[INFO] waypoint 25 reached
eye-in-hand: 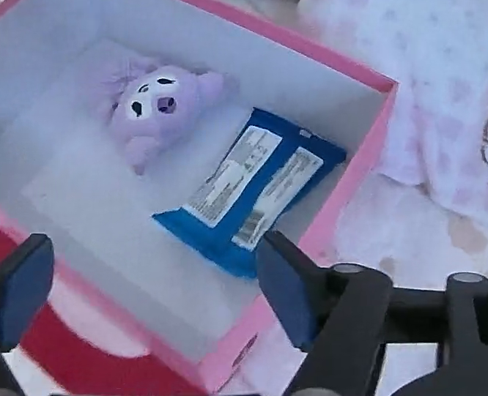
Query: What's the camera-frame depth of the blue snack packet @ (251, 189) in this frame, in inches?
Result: 15.2
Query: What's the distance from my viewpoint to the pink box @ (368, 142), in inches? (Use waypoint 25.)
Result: 12.1
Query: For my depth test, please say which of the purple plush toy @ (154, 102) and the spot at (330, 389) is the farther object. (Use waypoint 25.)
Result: purple plush toy @ (154, 102)
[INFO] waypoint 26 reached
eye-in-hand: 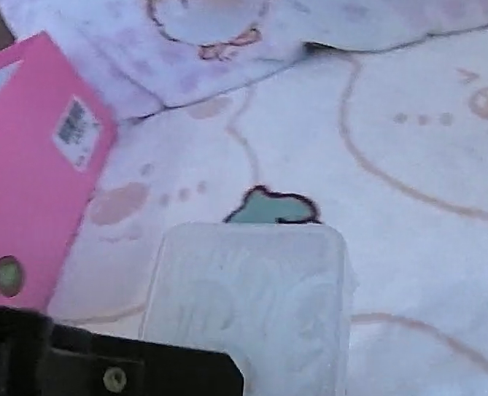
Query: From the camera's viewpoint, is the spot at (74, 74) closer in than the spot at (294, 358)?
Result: No.
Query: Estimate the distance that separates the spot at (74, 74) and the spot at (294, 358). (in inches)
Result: 13.1
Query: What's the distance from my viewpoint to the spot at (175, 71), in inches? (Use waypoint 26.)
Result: 16.1
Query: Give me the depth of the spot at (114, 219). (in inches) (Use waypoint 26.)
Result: 14.5
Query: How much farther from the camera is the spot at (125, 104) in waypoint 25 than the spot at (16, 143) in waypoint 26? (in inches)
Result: 2.9
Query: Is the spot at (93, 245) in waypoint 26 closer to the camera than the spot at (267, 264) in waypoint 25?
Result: No.
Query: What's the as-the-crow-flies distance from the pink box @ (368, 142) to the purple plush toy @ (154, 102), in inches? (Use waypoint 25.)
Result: 6.8
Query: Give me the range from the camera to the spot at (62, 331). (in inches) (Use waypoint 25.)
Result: 14.1
